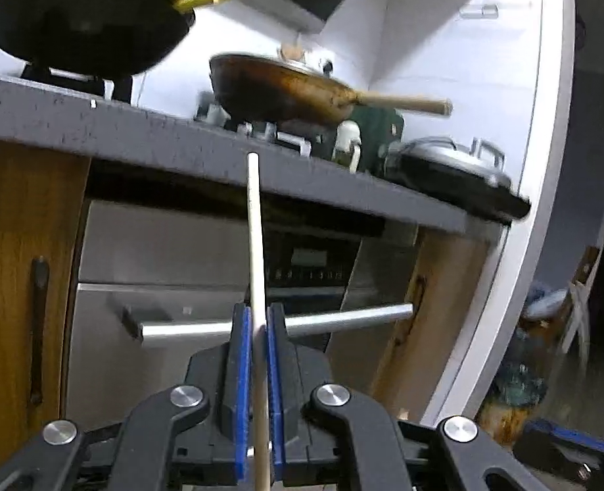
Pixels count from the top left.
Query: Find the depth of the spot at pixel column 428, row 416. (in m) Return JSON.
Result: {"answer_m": 1.127}
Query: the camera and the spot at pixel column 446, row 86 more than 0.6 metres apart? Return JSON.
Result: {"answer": true}
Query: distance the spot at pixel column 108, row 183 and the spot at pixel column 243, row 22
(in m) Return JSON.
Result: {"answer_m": 0.818}
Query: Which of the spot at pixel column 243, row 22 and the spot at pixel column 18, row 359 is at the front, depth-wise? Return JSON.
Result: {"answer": "spot at pixel column 18, row 359"}
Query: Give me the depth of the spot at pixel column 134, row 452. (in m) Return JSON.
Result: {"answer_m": 0.062}
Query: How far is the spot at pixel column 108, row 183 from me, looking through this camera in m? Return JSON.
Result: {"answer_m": 0.335}
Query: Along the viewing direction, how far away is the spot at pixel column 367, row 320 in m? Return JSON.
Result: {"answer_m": 0.588}
